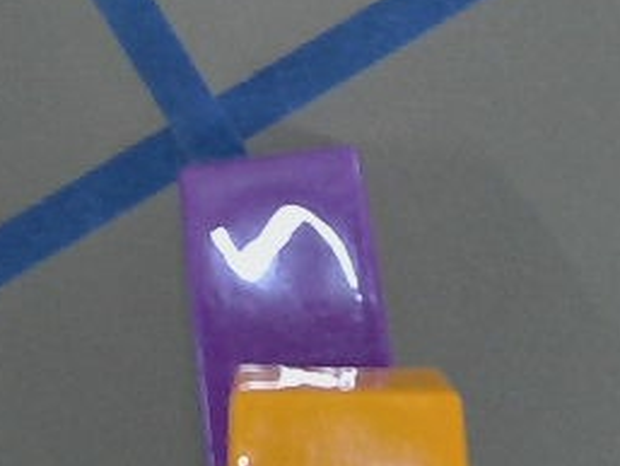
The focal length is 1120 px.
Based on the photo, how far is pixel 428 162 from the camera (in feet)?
0.698

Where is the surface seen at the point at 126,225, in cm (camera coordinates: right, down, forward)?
(-3.5, -0.1, 21.1)

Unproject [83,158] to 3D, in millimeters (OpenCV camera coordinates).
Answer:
(-43, -14, 210)

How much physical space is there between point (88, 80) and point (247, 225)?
47 mm

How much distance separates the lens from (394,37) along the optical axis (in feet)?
0.690

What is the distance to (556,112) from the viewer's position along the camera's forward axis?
0.213 metres

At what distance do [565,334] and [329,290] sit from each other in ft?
0.180

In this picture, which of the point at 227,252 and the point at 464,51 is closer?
the point at 227,252

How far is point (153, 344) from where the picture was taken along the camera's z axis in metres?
0.213

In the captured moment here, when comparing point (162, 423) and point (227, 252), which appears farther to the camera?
point (162, 423)

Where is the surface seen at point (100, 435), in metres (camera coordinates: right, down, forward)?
(-0.040, 0.038, 0.214)

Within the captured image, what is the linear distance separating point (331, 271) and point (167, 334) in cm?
4.2

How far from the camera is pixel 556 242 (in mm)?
215

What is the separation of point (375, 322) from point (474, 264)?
1.39 inches

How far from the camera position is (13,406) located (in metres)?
0.213

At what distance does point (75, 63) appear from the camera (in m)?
0.208

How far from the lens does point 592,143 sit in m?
0.214

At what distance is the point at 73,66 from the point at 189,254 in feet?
0.152

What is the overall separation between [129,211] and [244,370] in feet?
0.217

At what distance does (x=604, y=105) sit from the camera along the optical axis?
0.213 metres

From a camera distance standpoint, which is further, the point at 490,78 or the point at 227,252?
the point at 490,78
